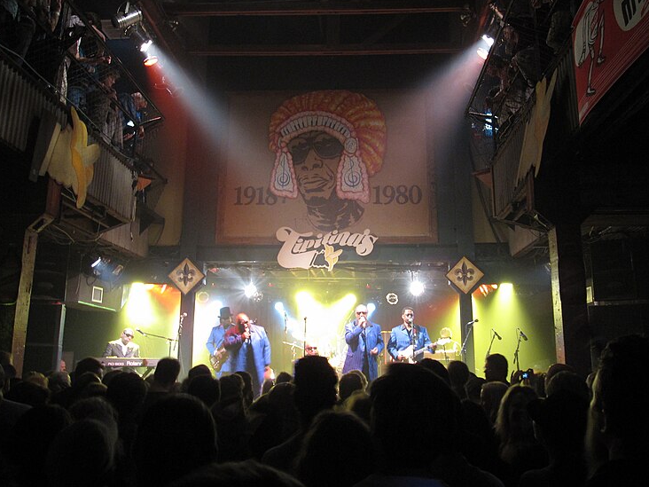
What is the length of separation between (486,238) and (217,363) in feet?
26.2

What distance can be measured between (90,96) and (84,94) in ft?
1.44

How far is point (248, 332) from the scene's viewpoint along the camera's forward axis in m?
13.9

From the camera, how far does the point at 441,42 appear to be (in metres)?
16.5

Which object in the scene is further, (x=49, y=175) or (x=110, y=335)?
(x=110, y=335)

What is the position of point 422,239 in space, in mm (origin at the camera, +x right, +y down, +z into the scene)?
(2619, -120, 15126)

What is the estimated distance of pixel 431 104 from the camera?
15.8m

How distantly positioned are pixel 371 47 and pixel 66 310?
1083 cm

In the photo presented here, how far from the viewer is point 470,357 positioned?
14561 millimetres

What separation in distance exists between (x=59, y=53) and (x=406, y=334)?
9.95 metres

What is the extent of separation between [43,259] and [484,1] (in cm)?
1211

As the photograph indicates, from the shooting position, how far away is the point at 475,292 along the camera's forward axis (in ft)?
62.8

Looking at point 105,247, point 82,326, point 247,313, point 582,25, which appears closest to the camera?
point 582,25

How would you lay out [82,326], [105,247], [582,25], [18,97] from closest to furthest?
1. [582,25]
2. [18,97]
3. [105,247]
4. [82,326]

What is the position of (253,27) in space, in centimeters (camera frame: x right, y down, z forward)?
(-217, -655, 1708)

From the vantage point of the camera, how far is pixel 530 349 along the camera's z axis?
17.6 m

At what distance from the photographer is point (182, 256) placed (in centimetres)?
1534

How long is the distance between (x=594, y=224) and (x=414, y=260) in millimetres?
5925

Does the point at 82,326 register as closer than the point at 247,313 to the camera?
Yes

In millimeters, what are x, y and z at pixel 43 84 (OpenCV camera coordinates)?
(-4279, -2413, 8532)

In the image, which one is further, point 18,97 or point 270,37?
point 270,37

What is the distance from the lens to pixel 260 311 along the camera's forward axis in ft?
77.7

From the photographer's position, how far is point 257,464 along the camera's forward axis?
1267 mm
